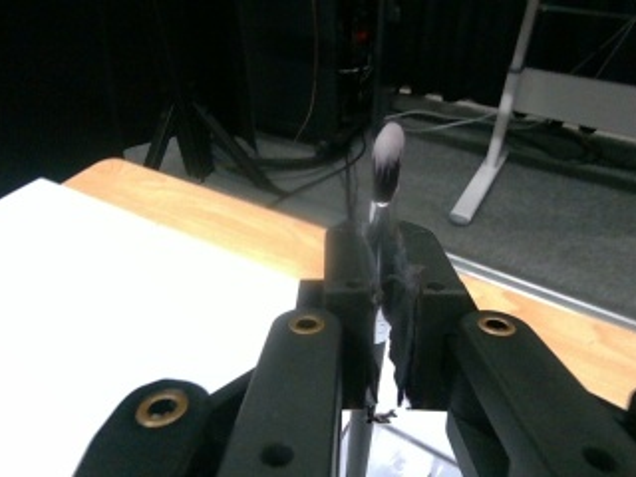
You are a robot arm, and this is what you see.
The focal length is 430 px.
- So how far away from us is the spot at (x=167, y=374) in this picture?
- 33.6 centimeters.
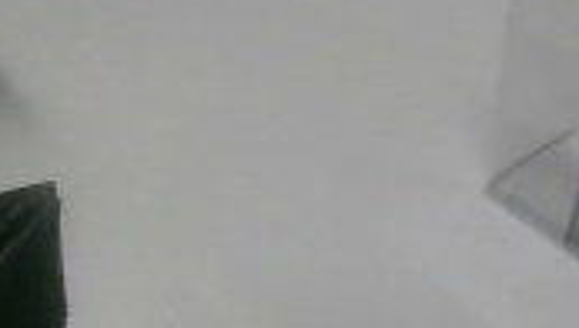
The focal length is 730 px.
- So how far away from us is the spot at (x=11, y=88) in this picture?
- 37.1 centimeters.
